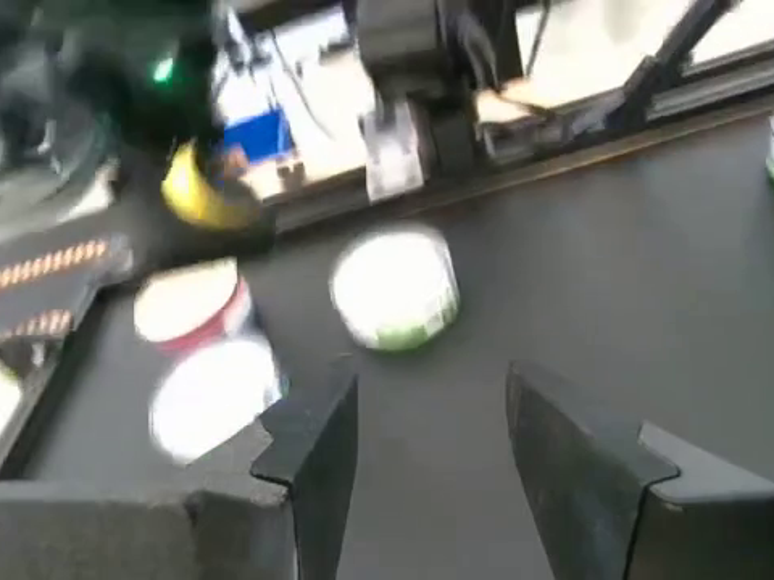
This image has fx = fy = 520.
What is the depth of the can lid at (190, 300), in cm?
37.4
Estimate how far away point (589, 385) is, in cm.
28.1
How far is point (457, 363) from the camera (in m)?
0.320
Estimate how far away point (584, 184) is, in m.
0.404
